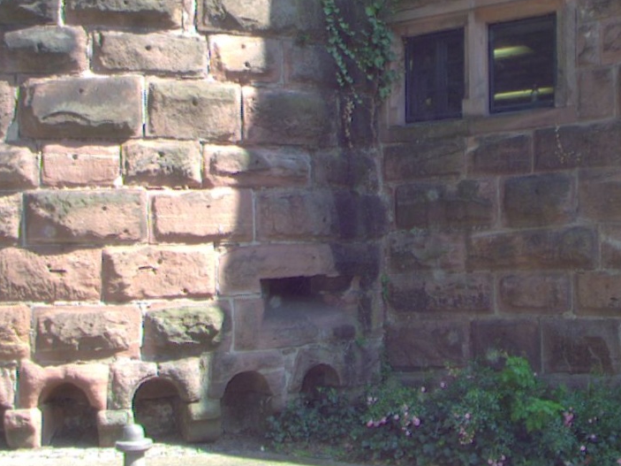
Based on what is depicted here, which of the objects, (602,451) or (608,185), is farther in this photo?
(608,185)

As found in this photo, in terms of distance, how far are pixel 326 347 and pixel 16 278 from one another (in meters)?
2.60

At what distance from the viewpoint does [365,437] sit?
692cm

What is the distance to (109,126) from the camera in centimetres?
691

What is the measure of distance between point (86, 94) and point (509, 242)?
364 cm

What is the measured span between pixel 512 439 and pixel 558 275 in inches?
63.6

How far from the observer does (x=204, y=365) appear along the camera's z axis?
7078 millimetres

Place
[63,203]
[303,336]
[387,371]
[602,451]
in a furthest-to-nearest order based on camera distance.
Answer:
[387,371]
[303,336]
[63,203]
[602,451]

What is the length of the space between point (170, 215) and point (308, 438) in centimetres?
213

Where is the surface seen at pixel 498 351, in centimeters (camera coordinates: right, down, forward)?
(148, 89, 665)

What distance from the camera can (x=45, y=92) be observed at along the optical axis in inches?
273

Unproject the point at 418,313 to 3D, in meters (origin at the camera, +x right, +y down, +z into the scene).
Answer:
(1.00, 0.72, 7.91)

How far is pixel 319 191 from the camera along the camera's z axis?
7.64 meters

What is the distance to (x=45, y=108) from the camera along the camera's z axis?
22.5ft

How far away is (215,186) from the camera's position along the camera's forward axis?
7200mm

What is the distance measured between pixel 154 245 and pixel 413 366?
8.51ft

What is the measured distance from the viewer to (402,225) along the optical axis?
7999 millimetres

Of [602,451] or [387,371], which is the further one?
[387,371]

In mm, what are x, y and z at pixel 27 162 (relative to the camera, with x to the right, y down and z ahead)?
(-2161, -509, 6869)

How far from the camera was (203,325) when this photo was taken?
22.8ft

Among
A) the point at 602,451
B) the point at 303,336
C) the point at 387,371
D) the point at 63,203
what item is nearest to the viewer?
the point at 602,451

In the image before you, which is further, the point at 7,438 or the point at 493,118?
the point at 493,118

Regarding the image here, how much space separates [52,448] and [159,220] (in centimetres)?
194
